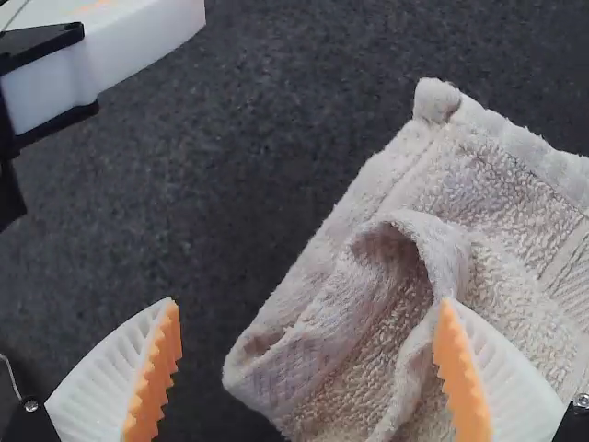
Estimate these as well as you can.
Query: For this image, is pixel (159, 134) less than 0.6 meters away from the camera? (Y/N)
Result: Y.
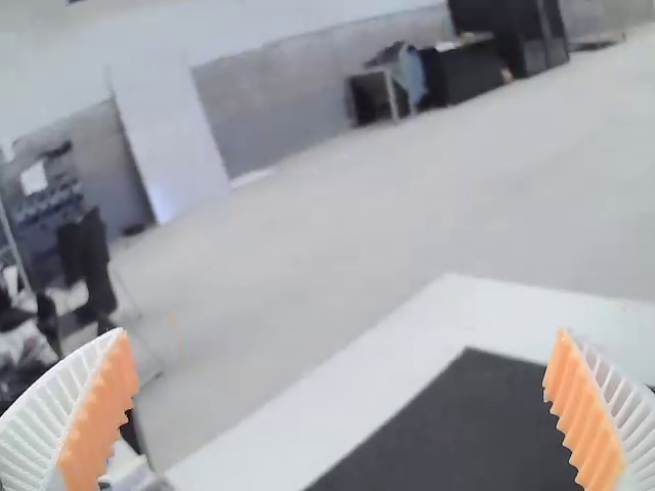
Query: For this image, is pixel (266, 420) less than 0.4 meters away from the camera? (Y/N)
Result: N.
